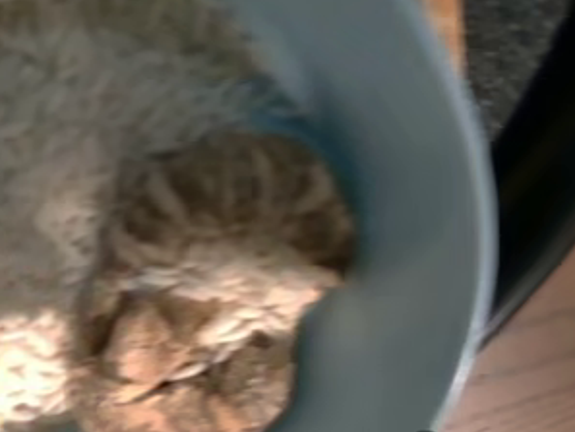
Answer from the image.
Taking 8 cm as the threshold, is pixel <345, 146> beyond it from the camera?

yep

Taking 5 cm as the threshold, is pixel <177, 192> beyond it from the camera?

yep

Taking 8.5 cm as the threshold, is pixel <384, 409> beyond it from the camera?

yep

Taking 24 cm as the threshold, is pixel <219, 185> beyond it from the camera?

nope

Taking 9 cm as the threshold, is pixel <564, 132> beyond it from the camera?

yep

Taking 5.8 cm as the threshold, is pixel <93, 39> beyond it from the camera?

yep

